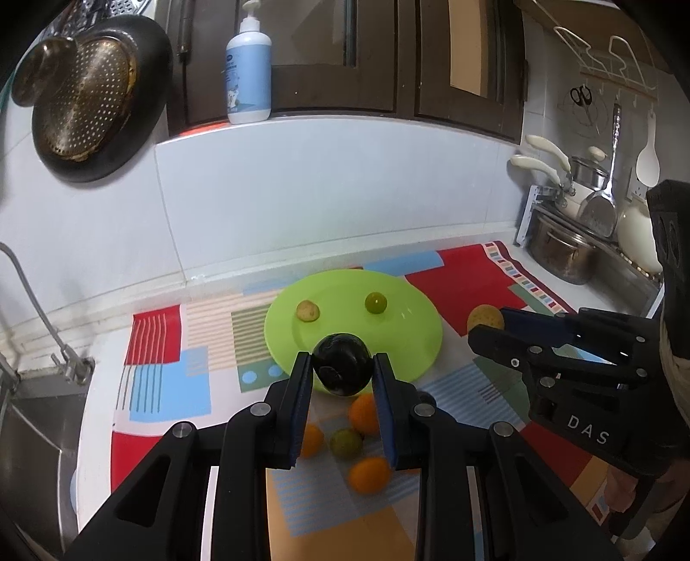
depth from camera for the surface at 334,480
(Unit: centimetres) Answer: 18.6 centimetres
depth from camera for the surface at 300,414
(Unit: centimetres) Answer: 8.3 centimetres
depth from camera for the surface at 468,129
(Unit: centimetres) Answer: 43.4 centimetres
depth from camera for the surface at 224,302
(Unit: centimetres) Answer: 35.7 centimetres
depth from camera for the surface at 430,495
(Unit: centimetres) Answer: 4.3 centimetres
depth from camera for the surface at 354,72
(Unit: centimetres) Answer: 31.5 centimetres
